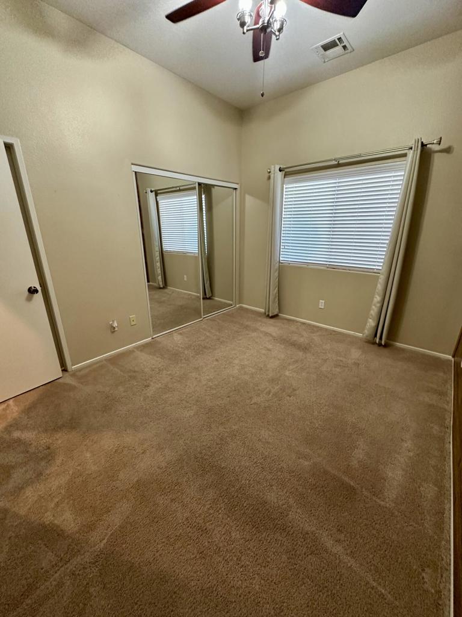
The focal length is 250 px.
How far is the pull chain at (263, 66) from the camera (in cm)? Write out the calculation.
Edges: (262, 42), (262, 98)
Actual size ≈ 36.4 cm
Apparent size = 98 - 42 = 56 px
Distance from the camera = focal length · actual size / apparent size = 250 · 36.4 / 56 = 162.5 cm
